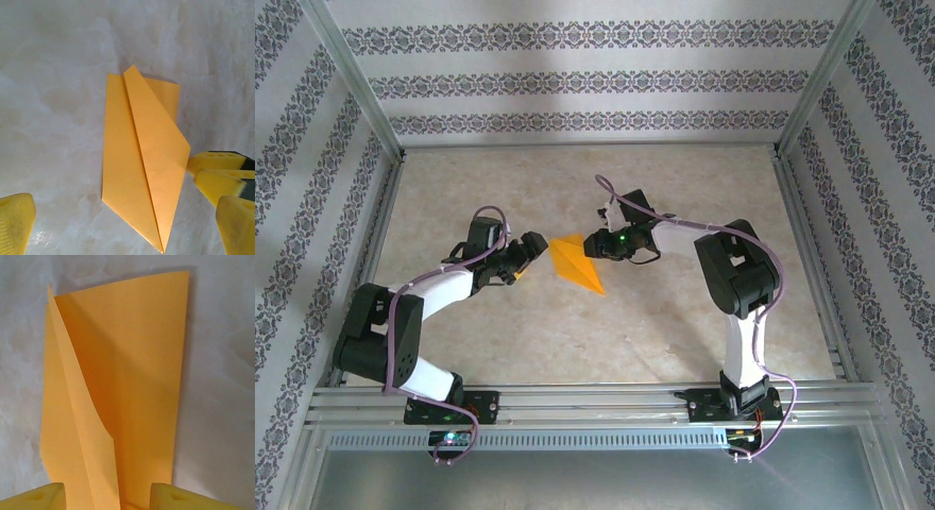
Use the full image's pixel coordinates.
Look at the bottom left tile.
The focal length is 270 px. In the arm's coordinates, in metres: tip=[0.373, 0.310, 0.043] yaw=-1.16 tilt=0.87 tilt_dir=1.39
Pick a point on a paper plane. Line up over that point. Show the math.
Paper plane: pixel (120, 367)
Spot straight below the gripper: (153, 478)
Gap right in the image ≈ -0.016 m
Gap up in the image ≈ 0.048 m
Image right, in the arm's axes = (cos(yaw), sin(yaw)) = (cos(-1.16), sin(-1.16)) = (0.399, -0.917)
Image up, in the arm's axes = (-sin(yaw), cos(yaw)) = (0.917, 0.399)
Move = gap right · image right + gap up · image up = -0.016 · (0.399, -0.917) + 0.048 · (0.917, 0.399) = (0.038, 0.034) m
New position = tip + move = (0.373, 0.310) + (0.038, 0.034) = (0.411, 0.344) m
Length of the move = √(0.038² + 0.034²) = 0.051 m
Lined up already (within 0.02 m)? 0.051 ≥ 0.02, so no
